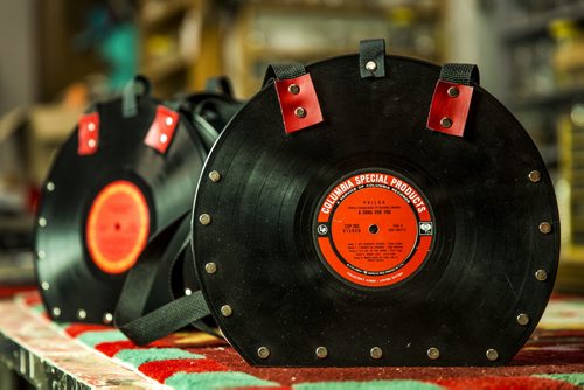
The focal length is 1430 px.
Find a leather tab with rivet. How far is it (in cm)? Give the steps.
Position in the image: (452, 99)
Opposite edges: (442, 132), (463, 64)
Apparent size = sqrt((463 - 442)^2 + (132 - 64)^2) = 71 px
Real size: about 5.9 cm
Distance from the camera = focal length * real size / apparent size = 1430 * 5.9 / 71 = 118.8 cm
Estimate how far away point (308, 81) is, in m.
1.20
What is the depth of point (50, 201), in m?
1.56
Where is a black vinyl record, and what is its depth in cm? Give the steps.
Position in the image: (400, 193)
Opposite edges: (193, 221), (557, 235)
Apparent size = sqrt((557 - 193)^2 + (235 - 221)^2) = 364 px
Real size: about 30.2 cm
Distance from the camera = focal length * real size / apparent size = 1430 * 30.2 / 364 = 118.6 cm
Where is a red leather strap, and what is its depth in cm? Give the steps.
Position in the image: (298, 103)
Opposite edges: (293, 78), (303, 127)
Apparent size = sqrt((303 - 293)^2 + (127 - 78)^2) = 50 px
Real size: about 4.2 cm
Distance from the camera = focal length * real size / apparent size = 1430 * 4.2 / 50 = 120.1 cm
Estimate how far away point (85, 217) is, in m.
1.52
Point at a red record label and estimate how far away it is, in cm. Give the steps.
Position in the image: (374, 229)
Opposite edges: (315, 224), (432, 235)
Apparent size = sqrt((432 - 315)^2 + (235 - 224)^2) = 118 px
Real size: about 9.7 cm
Distance from the camera = focal length * real size / apparent size = 1430 * 9.7 / 118 = 117.6 cm
